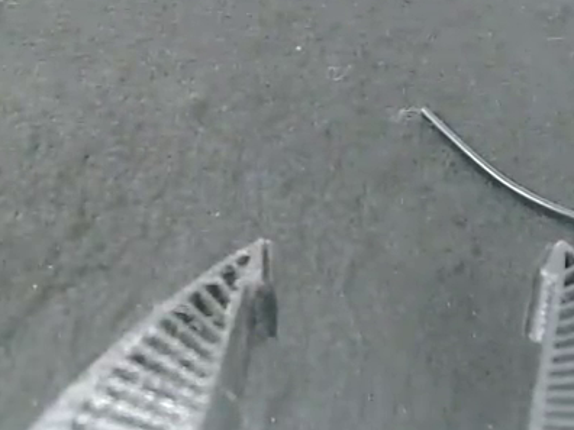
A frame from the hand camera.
Taking depth into account, the surface at [41, 128] and the surface at [51, 7] are 0.06 m apart.
Checking the surface at [142, 278] against the surface at [41, 128], the farther from the camera turns out to be the surface at [41, 128].
By my estimate, the surface at [51, 7] is 0.27 m from the camera.
